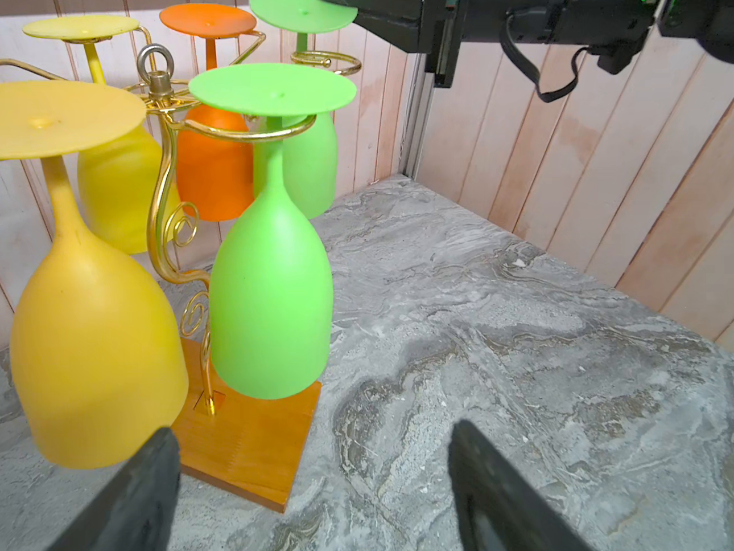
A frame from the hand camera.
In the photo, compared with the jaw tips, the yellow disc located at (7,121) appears higher.
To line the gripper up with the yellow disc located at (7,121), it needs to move 10.9 cm to the left.
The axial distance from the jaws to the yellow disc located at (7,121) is 7.5 cm.
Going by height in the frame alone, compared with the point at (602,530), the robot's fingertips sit higher.
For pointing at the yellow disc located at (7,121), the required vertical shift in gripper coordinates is up.
